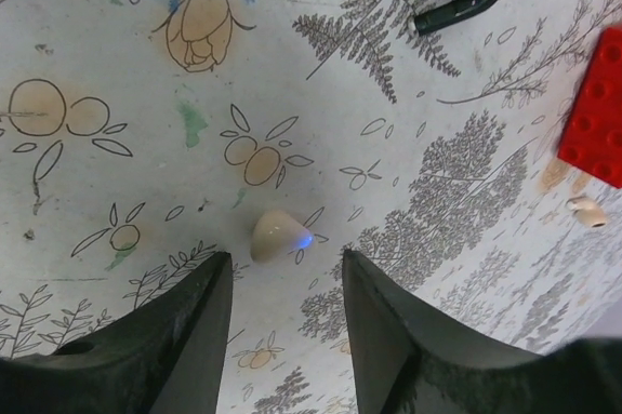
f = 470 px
Question: Ignore everything else; how wide is the beige earbud at 281,236? (Unit: inches) Leave out the unit.
Answer: 0.7

Question: distance from camera to the beige earbud at 281,236? (Unit: inches) Leave out the unit.
Answer: 6.0

